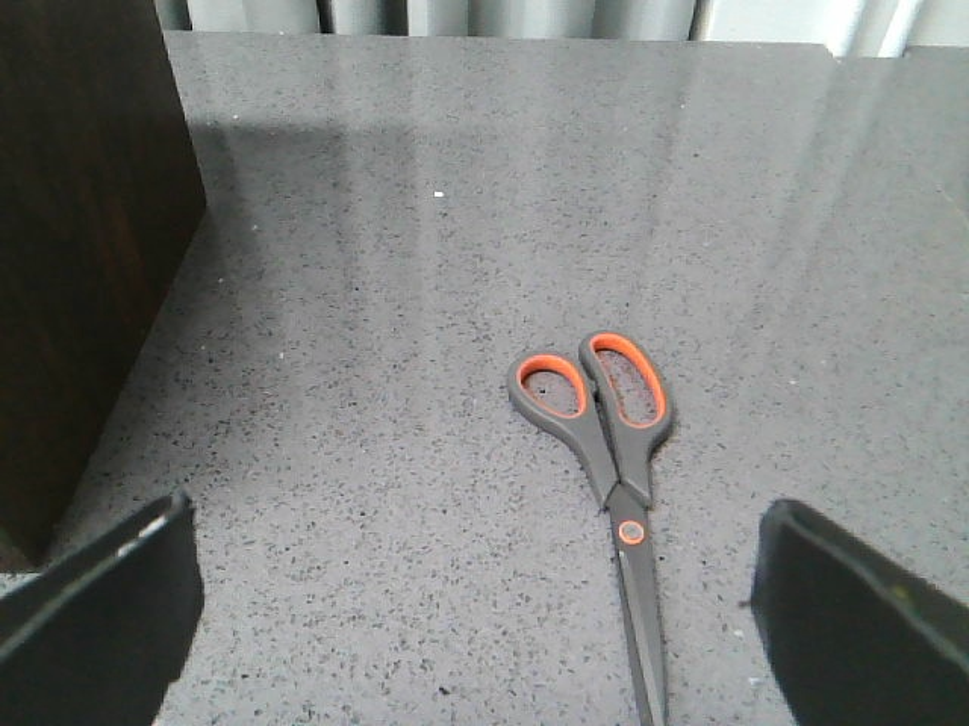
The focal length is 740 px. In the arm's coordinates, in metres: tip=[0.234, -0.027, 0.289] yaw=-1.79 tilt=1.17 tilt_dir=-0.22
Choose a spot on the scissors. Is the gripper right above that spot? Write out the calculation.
Scissors: at (613, 445)
Spot straight below the gripper: below the image
Offset right in the image ~ 0.055 m
Offset up in the image ~ 0.152 m
Image right, in the arm's axes = (cos(yaw), sin(yaw)) = (cos(-1.79), sin(-1.79)) = (-0.217, -0.976)
Image up, in the arm's axes = (-sin(yaw), cos(yaw)) = (0.976, -0.217)
Move = offset right * image right + offset up * image up = 0.055 * (-0.217, -0.976) + 0.152 * (0.976, -0.217) = (0.136, -0.087) m
Target = tip + move = (0.234, -0.027) + (0.136, -0.087) = (0.370, -0.114) m
Length of the move = sqrt(0.136**2 + (-0.087)**2) = 0.161 m
Lined up (within 0.02 m)? 0.161 >= 0.02, so no
